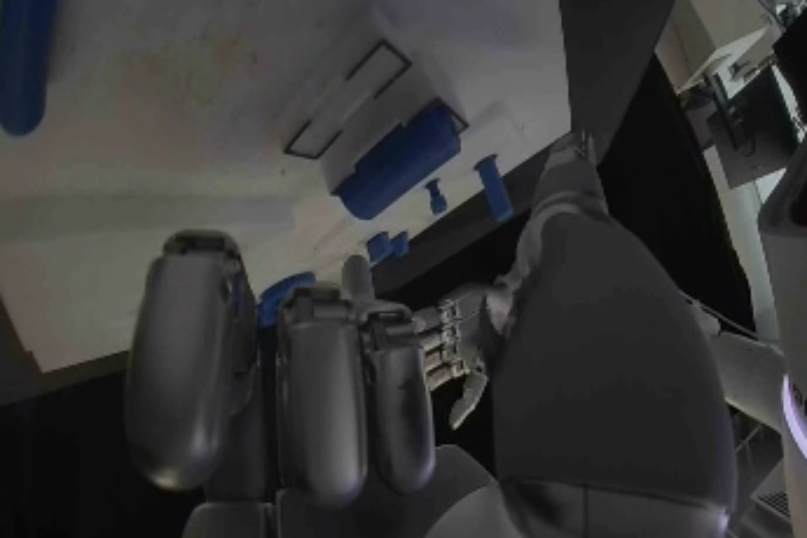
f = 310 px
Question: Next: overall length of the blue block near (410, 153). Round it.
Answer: 0.06 m

